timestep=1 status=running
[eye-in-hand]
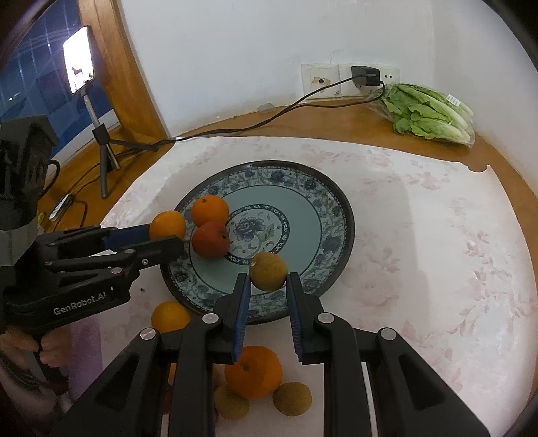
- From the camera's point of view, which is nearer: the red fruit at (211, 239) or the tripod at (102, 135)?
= red fruit
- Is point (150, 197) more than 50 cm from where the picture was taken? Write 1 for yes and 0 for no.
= 0
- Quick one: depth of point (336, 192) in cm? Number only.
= 18.2
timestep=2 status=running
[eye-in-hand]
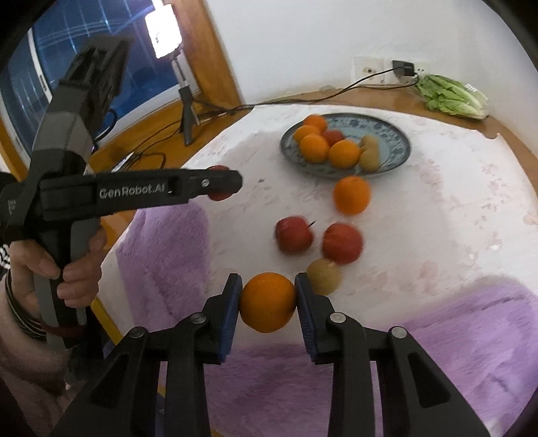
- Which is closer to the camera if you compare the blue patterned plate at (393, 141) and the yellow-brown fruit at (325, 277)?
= yellow-brown fruit
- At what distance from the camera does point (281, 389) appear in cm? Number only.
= 8.6
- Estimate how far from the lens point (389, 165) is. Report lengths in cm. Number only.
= 20.0
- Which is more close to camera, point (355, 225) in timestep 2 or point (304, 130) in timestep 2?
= point (355, 225) in timestep 2
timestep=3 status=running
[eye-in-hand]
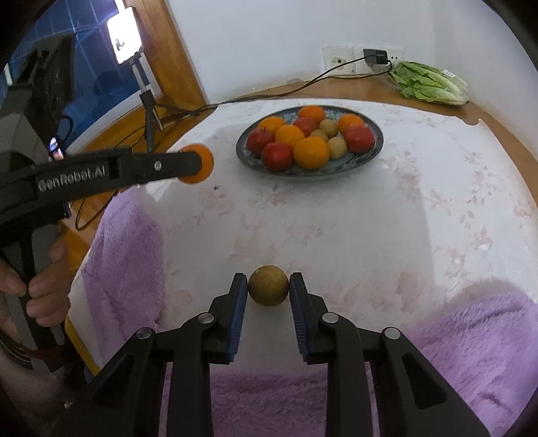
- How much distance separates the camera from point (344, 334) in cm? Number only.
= 6.6
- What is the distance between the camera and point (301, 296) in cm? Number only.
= 9.6
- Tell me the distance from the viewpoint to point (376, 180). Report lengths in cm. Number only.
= 18.0
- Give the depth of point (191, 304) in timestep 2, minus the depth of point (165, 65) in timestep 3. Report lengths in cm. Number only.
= -20.7
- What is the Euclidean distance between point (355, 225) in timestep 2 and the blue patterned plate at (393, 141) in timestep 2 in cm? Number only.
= 15.5
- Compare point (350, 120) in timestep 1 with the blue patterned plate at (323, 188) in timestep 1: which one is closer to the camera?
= blue patterned plate at (323, 188) in timestep 1
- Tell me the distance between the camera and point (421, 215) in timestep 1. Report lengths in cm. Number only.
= 16.7
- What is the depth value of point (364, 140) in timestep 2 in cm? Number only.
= 21.9
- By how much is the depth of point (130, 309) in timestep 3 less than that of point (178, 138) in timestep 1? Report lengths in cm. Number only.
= 25.2
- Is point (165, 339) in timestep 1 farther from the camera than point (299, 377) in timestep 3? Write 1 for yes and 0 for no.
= 0
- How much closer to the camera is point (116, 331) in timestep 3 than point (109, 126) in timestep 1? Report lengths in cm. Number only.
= 28.9
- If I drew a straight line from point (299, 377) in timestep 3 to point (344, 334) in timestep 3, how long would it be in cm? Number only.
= 4.6
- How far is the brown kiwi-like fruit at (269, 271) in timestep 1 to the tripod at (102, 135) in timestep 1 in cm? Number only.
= 45.2
